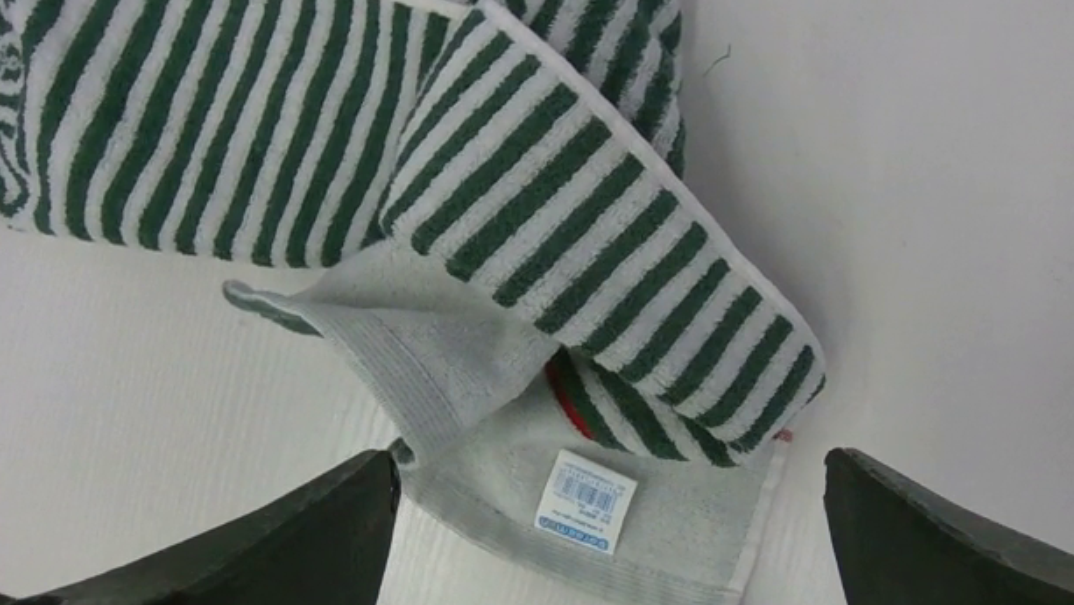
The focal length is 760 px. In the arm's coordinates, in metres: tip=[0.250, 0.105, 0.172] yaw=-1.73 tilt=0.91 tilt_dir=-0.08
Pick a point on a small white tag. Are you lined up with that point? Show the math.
Small white tag: pixel (584, 498)
Spot straight below the gripper: (647, 429)
Error right in the image ≈ -0.028 m
Error up in the image ≈ -0.031 m
Image right, in the arm's axes = (cos(yaw), sin(yaw)) = (cos(-1.73), sin(-1.73)) = (-0.159, -0.987)
Image up, in the arm's axes = (-sin(yaw), cos(yaw)) = (0.987, -0.159)
Move = error right × image right + error up × image up = -0.028 × (-0.159, -0.987) + (-0.031) × (0.987, -0.159) = (-0.026, 0.033) m
Goal = tip + move = (0.250, 0.105) + (-0.026, 0.033) = (0.224, 0.138) m
Length of the move = √((-0.026)² + 0.033²) = 0.042 m
Lined up (within 0.02 m)? 0.042 ≥ 0.02, so no
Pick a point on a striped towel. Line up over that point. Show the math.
Striped towel: pixel (233, 107)
Spot straight below the gripper: (647, 429)
Error right in the image ≈ -0.175 m
Error up in the image ≈ 0.133 m
Image right, in the arm's axes = (cos(yaw), sin(yaw)) = (cos(-1.73), sin(-1.73)) = (-0.159, -0.987)
Image up, in the arm's axes = (-sin(yaw), cos(yaw)) = (0.987, -0.159)
Move = error right × image right + error up × image up = -0.175 × (-0.159, -0.987) + 0.133 × (0.987, -0.159) = (0.159, 0.152) m
Goal = tip + move = (0.250, 0.105) + (0.159, 0.152) = (0.409, 0.257) m
Length of the move = √(0.159² + 0.152²) = 0.220 m
Lined up to begin with (within 0.02 m)? 0.220 ≥ 0.02, so no
